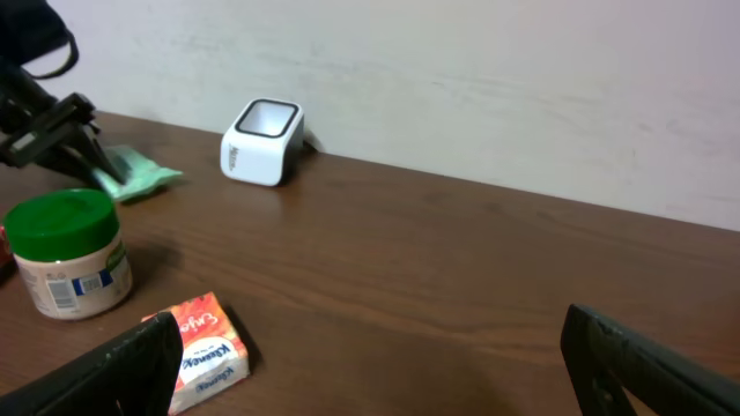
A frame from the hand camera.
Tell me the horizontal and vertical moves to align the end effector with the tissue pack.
Left: 0.105 meters, down: 0.114 meters.

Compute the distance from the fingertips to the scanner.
0.431 meters.

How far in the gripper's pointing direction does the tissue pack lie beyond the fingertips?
0.110 meters.

